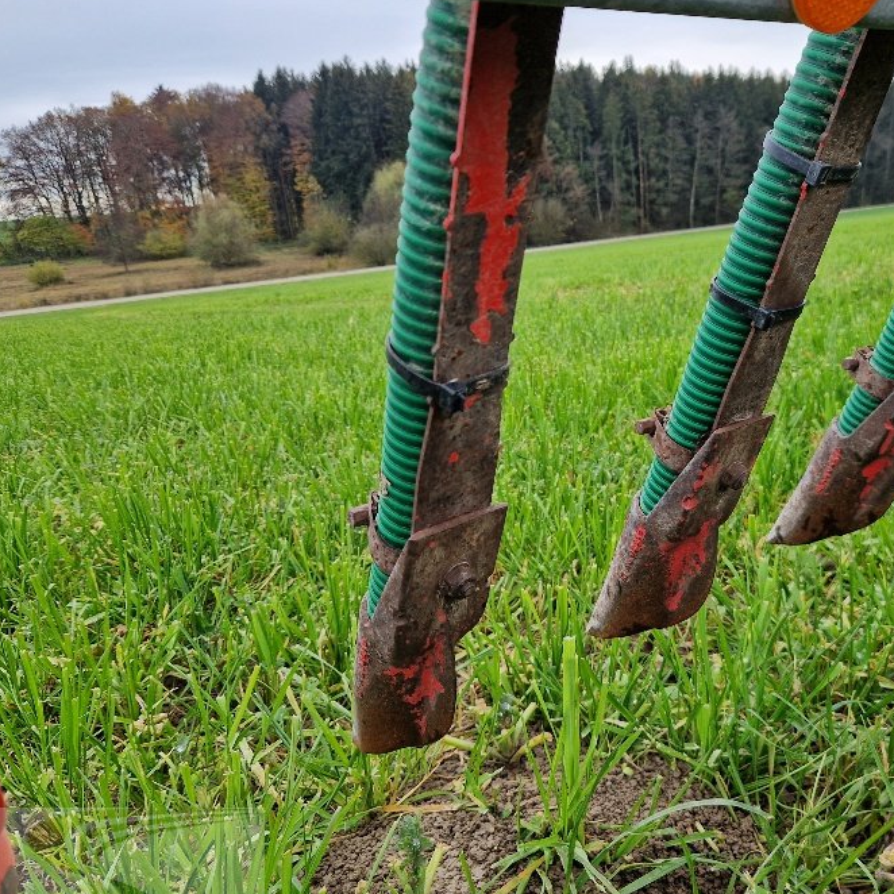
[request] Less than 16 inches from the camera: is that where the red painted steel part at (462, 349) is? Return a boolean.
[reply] False
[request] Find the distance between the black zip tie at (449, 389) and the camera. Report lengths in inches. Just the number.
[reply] 26.7
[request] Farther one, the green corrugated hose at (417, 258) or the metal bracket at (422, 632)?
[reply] metal bracket
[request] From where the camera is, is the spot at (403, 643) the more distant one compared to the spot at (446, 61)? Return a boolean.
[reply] True
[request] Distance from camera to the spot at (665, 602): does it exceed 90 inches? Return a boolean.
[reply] False
